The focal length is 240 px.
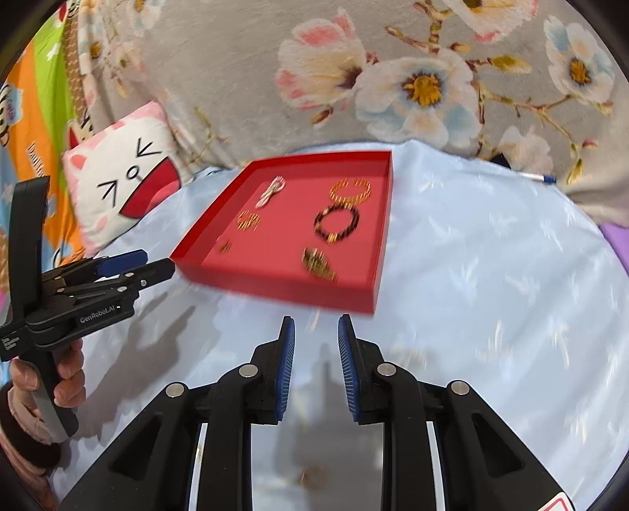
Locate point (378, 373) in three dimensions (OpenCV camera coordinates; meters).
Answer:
(0.021, 0.037, 0.074)

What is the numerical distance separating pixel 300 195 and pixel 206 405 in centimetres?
34.2

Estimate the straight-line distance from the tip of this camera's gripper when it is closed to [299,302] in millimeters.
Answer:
103

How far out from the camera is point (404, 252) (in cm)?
25.7

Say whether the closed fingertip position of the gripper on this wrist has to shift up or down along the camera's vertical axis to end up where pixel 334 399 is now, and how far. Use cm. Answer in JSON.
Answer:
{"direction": "down", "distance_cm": 6.6}

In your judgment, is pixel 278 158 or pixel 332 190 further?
pixel 278 158

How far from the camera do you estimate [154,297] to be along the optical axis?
11.12 inches

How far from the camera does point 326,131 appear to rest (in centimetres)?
43.1

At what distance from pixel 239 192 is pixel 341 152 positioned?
0.578ft

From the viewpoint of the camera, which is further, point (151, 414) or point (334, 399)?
point (334, 399)

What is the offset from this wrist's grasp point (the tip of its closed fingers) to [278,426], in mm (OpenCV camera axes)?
(-29, 86, 24)

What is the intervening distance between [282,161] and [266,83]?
17.6 cm

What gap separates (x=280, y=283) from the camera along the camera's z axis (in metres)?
0.211

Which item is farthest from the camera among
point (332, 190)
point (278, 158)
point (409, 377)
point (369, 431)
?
point (278, 158)

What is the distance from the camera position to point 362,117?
0.381 meters

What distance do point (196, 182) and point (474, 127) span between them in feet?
1.968

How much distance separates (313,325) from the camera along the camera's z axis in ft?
0.714

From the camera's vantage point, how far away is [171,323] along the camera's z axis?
0.801 ft

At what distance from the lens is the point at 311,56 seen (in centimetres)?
29.8

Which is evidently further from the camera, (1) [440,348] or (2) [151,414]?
(1) [440,348]

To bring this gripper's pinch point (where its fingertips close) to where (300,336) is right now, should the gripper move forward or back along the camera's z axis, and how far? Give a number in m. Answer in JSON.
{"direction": "forward", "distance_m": 0.082}

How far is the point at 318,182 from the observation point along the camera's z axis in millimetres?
381

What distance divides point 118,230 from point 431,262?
0.656 meters

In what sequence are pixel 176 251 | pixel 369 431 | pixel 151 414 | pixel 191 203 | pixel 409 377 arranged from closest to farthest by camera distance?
pixel 151 414 < pixel 409 377 < pixel 369 431 < pixel 176 251 < pixel 191 203

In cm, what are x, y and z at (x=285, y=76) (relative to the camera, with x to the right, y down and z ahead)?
(-5.6, -34.1, 34.5)

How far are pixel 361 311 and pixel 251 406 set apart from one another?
157mm

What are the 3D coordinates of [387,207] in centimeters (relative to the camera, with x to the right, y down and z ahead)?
(7.8, -6.2, 25.4)
